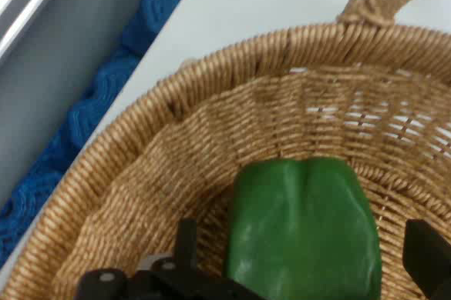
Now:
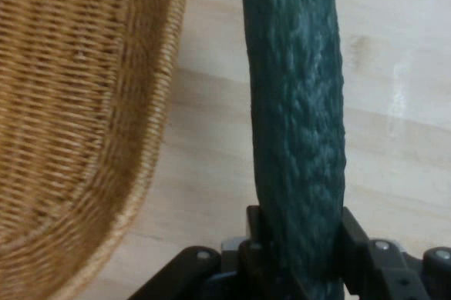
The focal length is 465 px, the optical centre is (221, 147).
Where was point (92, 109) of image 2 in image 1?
out of view
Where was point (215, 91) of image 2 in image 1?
out of view
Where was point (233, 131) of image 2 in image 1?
out of view
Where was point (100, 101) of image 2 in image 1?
out of view
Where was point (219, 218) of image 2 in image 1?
out of view
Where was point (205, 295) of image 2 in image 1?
moved
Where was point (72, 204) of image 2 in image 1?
out of view
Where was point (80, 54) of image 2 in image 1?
out of view
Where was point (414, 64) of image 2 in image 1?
out of view
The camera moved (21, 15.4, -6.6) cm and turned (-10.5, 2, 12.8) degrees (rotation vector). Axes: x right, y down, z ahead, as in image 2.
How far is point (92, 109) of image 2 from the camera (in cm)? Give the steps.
Match in image 1: out of view, so can't triangulate
Estimated depth ≈ 30.1 cm
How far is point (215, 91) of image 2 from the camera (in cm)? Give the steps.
Match in image 1: out of view, so can't triangulate
Estimated depth ≈ 30.6 cm
